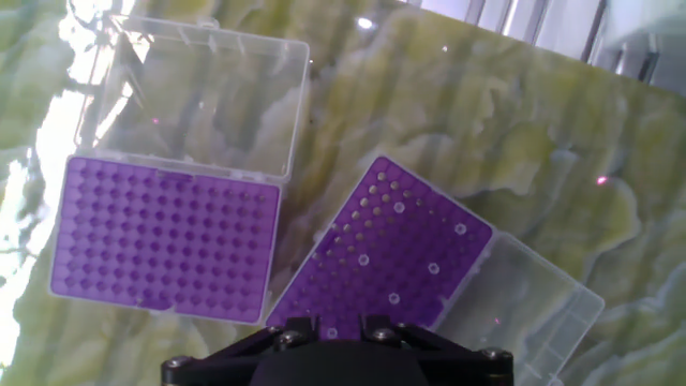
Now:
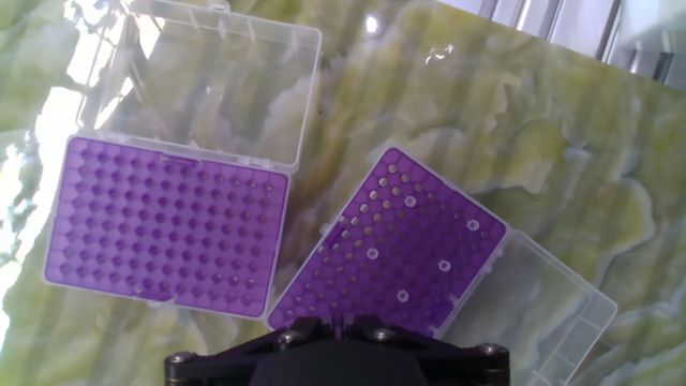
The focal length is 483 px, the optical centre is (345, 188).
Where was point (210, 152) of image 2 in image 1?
[204, 167]
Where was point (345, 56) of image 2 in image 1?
[334, 66]
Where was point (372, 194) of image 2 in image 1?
[363, 201]
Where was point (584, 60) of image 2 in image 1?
[570, 63]
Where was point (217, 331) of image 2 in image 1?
[217, 335]
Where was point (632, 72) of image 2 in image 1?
[618, 73]
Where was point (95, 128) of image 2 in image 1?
[94, 144]
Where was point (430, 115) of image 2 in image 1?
[418, 121]
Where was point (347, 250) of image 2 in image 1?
[340, 256]
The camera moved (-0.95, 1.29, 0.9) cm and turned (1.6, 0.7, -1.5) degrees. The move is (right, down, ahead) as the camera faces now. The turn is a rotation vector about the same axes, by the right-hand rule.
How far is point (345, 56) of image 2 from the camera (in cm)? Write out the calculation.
Match in image 1: (334, 66)
Lens distortion: small
Corrected for the turn = (334, 66) rotated by (-1.6, -0.7, 1.5) degrees = (331, 80)
Parallax in y = 80 - 56 = 24 px
Pixels from centre = 80 - 188 = -108 px
Depth = (focal length * move down - pixels from centre * move ahead) / parallax = (483 * 1.29 - (-108) * 0.9) / 24 = (623.07 - (-97.2)) / 24 = 720.27 / 24 = 30.0 cm
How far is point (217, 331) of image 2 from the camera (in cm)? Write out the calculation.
Match in image 1: (217, 335)
Lens distortion: small
Corrected for the turn = (217, 335) rotated by (-1.6, -0.7, 1.5) degrees = (205, 347)
Parallax in y = 347 - 331 = 16 px
Pixels from centre = 347 - 188 = 159 px
Depth = (focal length * move down - pixels from centre * move ahead) / parallax = (483 * 1.29 - 159 * 0.9) / 16 = (623.07 - 143.1) / 16 = 479.97 / 16 = 30.0 cm
